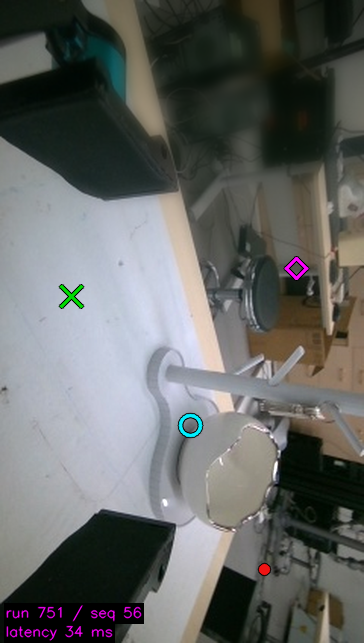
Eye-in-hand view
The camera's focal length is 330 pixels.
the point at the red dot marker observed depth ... 309.6 centimetres.
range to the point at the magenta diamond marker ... 190.6 centimetres.
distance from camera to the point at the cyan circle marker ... 43.1 centimetres.
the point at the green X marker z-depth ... 27.8 centimetres.
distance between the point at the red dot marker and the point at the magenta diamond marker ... 291.1 centimetres.
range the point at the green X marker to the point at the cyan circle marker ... 24.3 centimetres.
